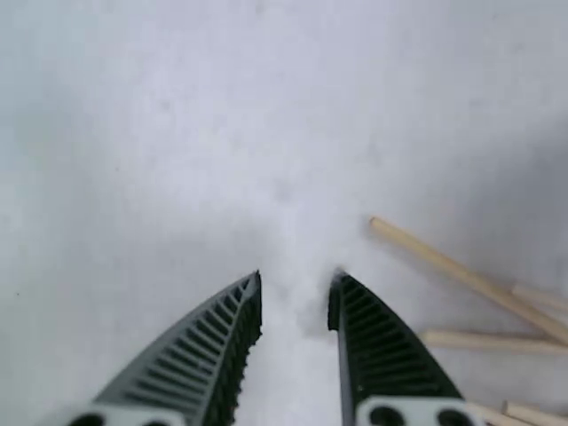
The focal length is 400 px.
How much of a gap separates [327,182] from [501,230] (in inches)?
2.90

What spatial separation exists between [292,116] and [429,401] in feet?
0.43

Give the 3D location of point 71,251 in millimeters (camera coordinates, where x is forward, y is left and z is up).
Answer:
(174, 92, -16)

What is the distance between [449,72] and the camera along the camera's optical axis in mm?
179

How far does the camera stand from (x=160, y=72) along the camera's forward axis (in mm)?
187

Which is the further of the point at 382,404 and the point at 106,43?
the point at 106,43

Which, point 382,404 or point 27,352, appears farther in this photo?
point 27,352

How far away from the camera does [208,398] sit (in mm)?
79

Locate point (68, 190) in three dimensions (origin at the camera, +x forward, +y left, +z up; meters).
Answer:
(0.179, 0.096, 0.011)

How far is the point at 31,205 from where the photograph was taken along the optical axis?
17.9 centimetres

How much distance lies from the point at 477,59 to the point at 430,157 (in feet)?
0.17

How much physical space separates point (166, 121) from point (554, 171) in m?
0.17

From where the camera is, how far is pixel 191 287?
16.8cm

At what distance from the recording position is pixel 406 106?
6.97 inches

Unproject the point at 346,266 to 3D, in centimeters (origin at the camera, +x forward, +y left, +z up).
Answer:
(16.6, -2.6, -2.1)

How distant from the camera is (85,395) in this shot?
16.2cm

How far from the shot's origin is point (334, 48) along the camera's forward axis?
0.18 metres

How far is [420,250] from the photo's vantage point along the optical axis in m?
0.16

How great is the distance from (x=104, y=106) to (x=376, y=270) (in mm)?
143

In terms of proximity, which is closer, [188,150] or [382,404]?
[382,404]

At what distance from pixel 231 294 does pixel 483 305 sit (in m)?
0.10
